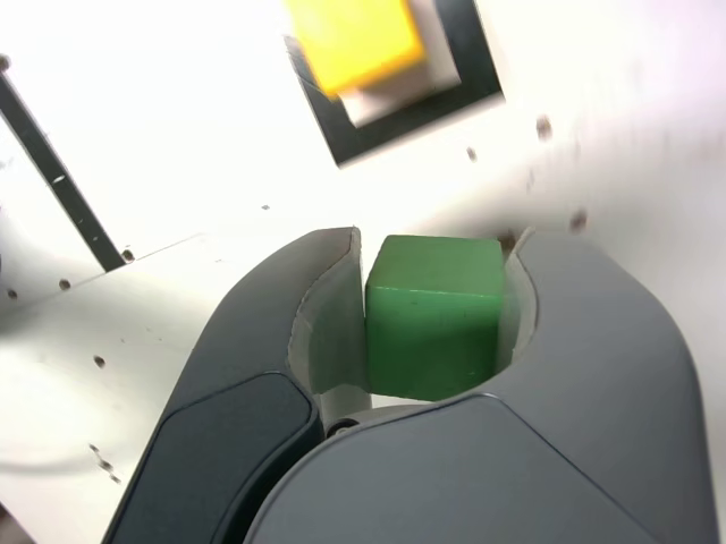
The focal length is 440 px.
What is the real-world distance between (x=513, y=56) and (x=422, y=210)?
0.300 feet

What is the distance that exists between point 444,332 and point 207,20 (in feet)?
0.738

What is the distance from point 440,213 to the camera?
0.847 feet

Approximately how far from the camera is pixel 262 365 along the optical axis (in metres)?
0.077

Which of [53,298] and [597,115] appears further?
[53,298]

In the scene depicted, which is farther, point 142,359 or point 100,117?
point 142,359

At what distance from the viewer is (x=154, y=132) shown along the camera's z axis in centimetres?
26.9

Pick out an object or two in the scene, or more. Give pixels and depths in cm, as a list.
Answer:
- green cube [432,323]: 11.1 cm
- thin black strip [50,181]: 29.5 cm
- yellow cube [354,43]: 19.3 cm

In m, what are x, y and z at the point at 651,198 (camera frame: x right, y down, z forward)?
(0.157, -0.040, 0.235)

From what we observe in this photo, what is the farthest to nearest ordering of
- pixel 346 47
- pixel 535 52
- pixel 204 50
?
pixel 204 50 > pixel 535 52 > pixel 346 47

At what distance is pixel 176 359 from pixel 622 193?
31.7 cm

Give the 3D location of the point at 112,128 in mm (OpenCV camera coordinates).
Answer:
(-153, -90, 273)

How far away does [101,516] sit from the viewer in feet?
1.411

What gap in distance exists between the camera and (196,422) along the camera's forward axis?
0.226 feet

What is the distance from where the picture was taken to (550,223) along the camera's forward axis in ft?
0.818

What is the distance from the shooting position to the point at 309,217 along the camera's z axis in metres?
0.273

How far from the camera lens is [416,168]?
0.251 m

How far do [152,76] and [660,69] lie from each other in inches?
10.67
